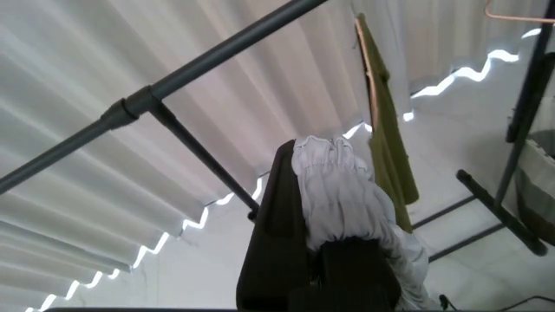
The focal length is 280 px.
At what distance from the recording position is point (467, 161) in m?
1.256

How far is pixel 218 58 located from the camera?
15.75 inches

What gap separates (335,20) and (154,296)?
164.5cm

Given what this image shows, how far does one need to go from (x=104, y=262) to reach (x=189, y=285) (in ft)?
1.819

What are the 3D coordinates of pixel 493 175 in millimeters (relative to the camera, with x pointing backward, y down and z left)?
(-1178, 76, -927)

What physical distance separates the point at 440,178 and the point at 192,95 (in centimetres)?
116.3

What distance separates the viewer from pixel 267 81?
1243 mm

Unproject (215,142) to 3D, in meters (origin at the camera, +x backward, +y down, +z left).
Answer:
(-1.403, -0.074, 0.296)

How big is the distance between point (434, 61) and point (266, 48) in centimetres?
89.1

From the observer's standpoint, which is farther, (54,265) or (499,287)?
(54,265)

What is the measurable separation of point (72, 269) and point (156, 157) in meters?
0.917

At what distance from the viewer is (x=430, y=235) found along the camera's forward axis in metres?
1.156

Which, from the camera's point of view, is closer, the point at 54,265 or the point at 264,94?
the point at 264,94

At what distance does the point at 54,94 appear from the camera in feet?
3.390

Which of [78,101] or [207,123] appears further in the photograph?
[207,123]

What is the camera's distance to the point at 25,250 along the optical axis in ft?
4.581

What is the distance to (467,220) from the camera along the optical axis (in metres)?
1.131

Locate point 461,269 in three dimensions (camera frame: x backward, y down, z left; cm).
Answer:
(-105.6, 42.4, -70.8)

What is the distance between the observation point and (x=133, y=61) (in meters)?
1.026

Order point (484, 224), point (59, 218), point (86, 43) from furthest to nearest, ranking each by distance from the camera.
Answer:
point (59, 218) > point (484, 224) > point (86, 43)

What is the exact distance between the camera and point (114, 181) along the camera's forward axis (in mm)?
1339

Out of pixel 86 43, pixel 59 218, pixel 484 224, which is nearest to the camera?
pixel 86 43

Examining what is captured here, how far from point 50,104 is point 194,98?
20.83 inches
